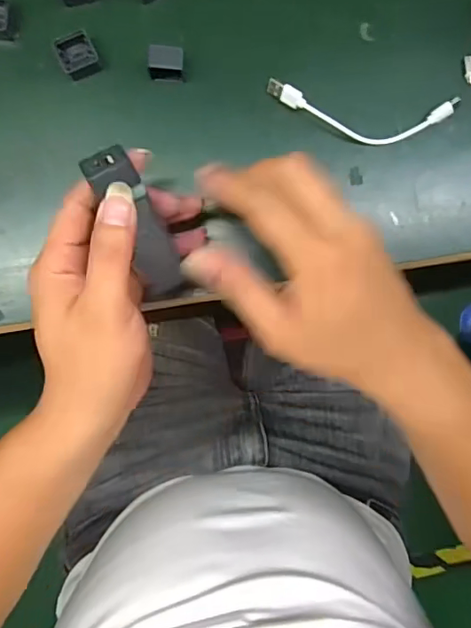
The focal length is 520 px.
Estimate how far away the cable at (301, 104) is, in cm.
38.6
